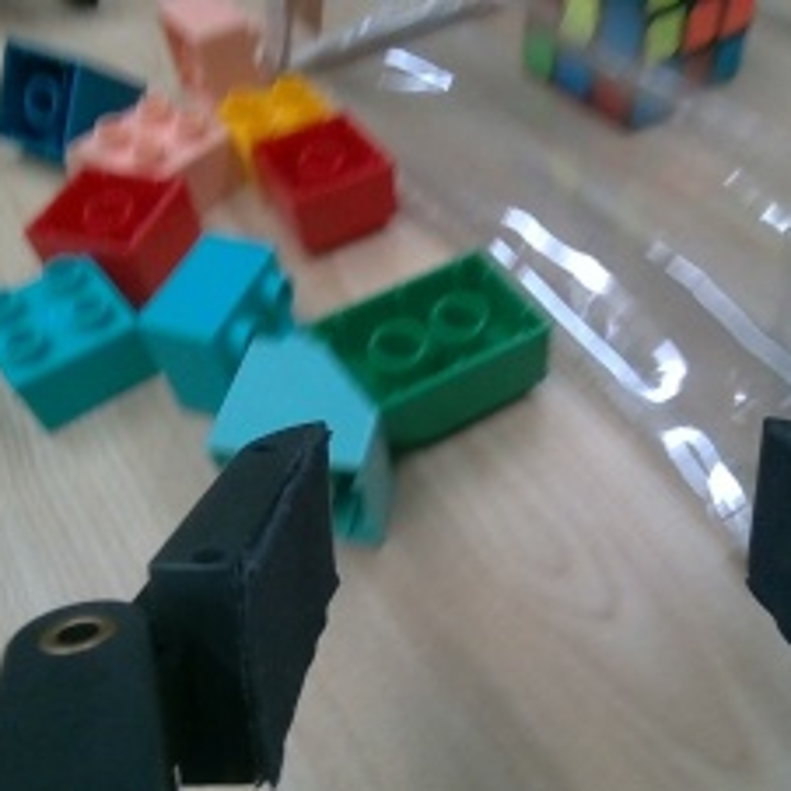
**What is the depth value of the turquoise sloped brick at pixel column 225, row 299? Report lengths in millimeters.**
Depth: 170 mm.

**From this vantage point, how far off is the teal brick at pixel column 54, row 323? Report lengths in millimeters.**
184 mm from the camera.

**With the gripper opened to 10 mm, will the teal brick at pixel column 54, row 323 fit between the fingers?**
No

